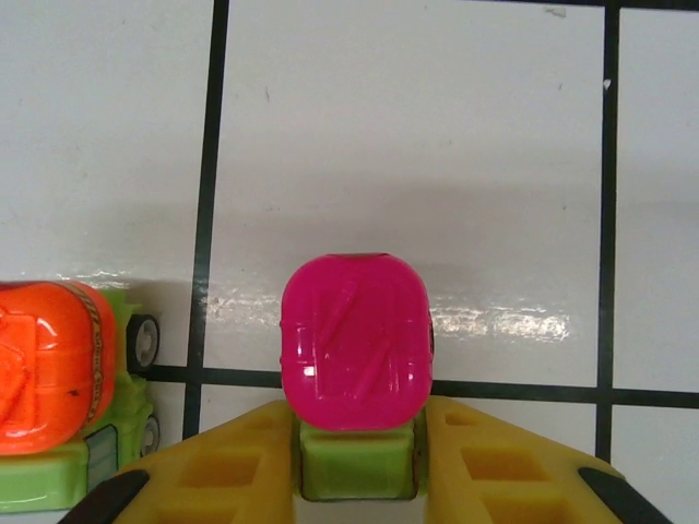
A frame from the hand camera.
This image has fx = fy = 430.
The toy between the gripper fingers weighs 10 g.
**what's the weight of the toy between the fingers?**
10 g

**Need to know if the orange truck located at (49,366) is further from the camera than pixel (273,308). Write 1 for yes and 0 for no.**
0

**Range to pixel (410,180), in cm?**
10.7

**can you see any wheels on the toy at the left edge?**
Yes, its wheels are visible on the right side of it.

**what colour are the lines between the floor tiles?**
The lines between the tiles are black.

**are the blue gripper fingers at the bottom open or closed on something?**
The gripper fingers are yellow, not blue, and they're on either side of a toy.

